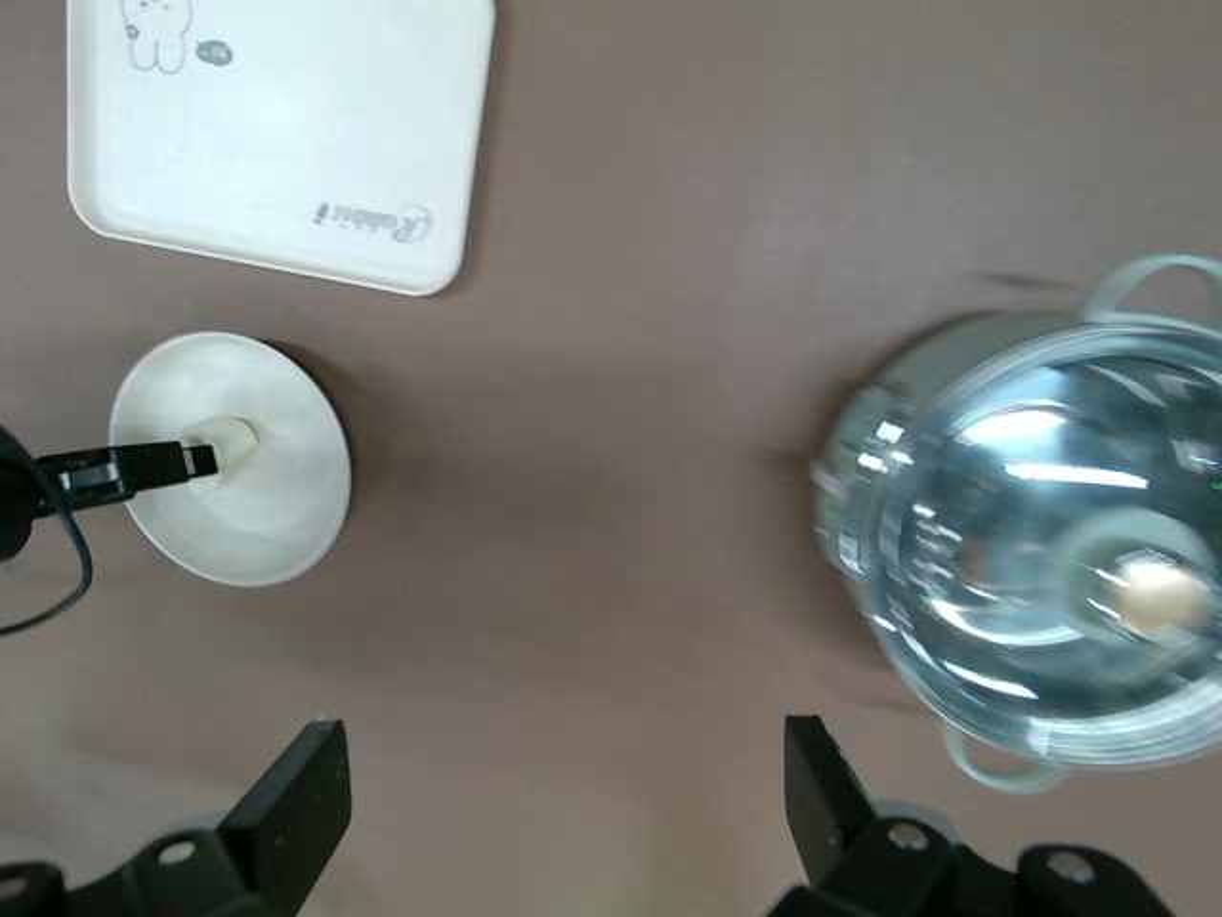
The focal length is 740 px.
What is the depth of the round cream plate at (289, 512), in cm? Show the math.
True size ~ 20.0 cm
Edge pixels: (199, 333), (266, 586)
Apparent size = sqrt((266 - 199)**2 + (586 - 333)**2) = 262 px
Depth = focal length * true size / apparent size = 740 * 20.0 / 262 = 56.5 cm
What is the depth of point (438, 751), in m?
0.624
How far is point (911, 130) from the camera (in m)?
0.472
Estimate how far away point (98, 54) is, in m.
0.530
